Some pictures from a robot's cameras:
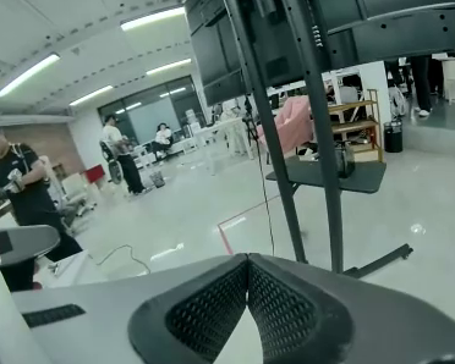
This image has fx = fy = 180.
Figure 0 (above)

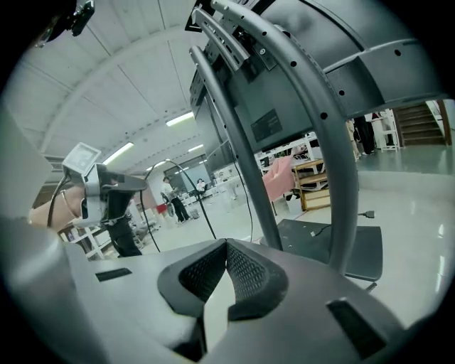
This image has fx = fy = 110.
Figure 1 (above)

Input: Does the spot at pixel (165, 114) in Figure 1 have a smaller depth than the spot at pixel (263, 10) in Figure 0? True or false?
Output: false
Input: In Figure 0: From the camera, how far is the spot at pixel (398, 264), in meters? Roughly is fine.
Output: approximately 0.7 m
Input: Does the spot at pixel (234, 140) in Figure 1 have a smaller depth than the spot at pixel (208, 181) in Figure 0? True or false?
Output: true
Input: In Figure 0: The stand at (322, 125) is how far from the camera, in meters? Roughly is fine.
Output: approximately 0.5 m
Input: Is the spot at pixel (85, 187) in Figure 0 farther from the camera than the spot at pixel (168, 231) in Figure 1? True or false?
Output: true
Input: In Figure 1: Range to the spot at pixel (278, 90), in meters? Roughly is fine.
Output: approximately 0.2 m
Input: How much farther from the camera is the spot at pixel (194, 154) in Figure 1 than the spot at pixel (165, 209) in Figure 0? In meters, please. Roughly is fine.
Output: 2.6 m
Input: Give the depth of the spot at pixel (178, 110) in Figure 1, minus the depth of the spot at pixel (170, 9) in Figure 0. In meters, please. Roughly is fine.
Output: 0.4 m
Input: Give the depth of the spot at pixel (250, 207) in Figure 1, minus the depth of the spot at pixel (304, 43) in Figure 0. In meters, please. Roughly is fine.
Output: 2.2 m
